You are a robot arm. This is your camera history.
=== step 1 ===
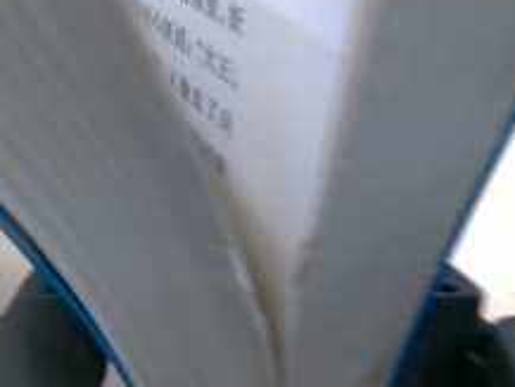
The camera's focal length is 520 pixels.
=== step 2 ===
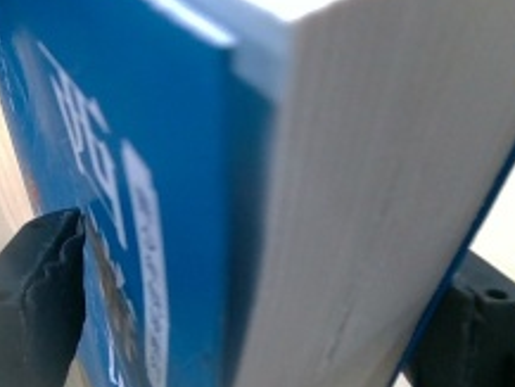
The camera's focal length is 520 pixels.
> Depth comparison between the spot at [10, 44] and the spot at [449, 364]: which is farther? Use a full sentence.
From the camera's viewpoint, the farther of the spot at [10, 44] and the spot at [449, 364] is the spot at [10, 44].
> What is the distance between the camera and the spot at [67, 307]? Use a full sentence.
Along the camera's viewing axis, the spot at [67, 307] is 8.4 centimeters out.
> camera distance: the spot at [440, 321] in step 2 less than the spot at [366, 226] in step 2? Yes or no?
no
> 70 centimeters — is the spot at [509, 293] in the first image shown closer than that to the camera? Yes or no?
yes
